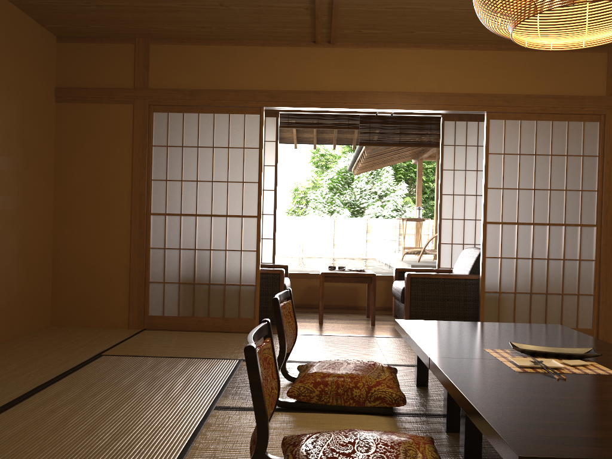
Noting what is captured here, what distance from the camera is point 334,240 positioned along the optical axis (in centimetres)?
1230

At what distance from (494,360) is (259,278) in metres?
2.65

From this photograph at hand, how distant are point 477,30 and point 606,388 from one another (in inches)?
126

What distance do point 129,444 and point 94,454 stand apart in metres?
0.14

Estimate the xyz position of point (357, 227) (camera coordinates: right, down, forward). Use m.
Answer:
(1.18, -0.29, 12.28)

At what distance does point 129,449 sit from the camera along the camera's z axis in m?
2.08

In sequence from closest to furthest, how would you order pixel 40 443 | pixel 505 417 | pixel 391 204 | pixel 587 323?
1. pixel 505 417
2. pixel 40 443
3. pixel 587 323
4. pixel 391 204

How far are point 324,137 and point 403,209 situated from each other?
10.6 metres

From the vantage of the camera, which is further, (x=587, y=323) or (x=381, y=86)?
(x=587, y=323)

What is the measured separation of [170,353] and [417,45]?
3.19 metres

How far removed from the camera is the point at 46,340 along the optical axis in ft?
13.2

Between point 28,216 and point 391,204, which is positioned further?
point 391,204

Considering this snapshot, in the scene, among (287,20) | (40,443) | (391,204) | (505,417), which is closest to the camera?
(505,417)

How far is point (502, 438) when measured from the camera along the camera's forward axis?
135 centimetres

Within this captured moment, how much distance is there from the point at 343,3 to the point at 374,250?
8.84 metres

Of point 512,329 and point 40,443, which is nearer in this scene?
point 40,443

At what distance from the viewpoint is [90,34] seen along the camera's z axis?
4.48 meters

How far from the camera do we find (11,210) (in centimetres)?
396

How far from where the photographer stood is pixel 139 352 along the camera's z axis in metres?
3.70

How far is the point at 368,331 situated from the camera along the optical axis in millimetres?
4772

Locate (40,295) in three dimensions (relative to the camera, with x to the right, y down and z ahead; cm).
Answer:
(-221, 46, 442)

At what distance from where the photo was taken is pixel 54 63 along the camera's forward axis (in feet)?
14.9

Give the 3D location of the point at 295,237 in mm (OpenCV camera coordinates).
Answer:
(-243, -59, 12317)
